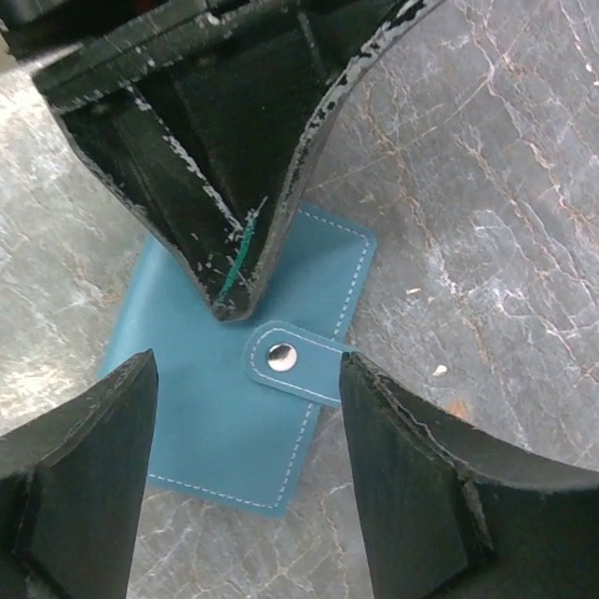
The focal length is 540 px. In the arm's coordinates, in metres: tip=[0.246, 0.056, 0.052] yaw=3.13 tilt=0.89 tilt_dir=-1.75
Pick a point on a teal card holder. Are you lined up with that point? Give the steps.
Teal card holder: pixel (242, 399)
Going straight down, the gripper lands at: (230, 351)
Error right in the image ≈ 0.004 m
Error up in the image ≈ -0.017 m
Image right, in the arm's axes = (cos(yaw), sin(yaw)) = (cos(3.13), sin(3.13)) = (-1.000, 0.012)
Image up, in the arm's axes = (-sin(yaw), cos(yaw)) = (-0.012, -1.000)
Move = error right * image right + error up * image up = 0.004 * (-1.000, 0.012) + (-0.017) * (-0.012, -1.000) = (-0.004, 0.017) m
Target = tip + move = (0.246, 0.056) + (-0.004, 0.017) = (0.242, 0.073) m
Distance to move = sqrt((-0.004)^2 + 0.017^2) = 0.017 m
Lined up (within 0.02 m)? 0.017 < 0.02, so yes
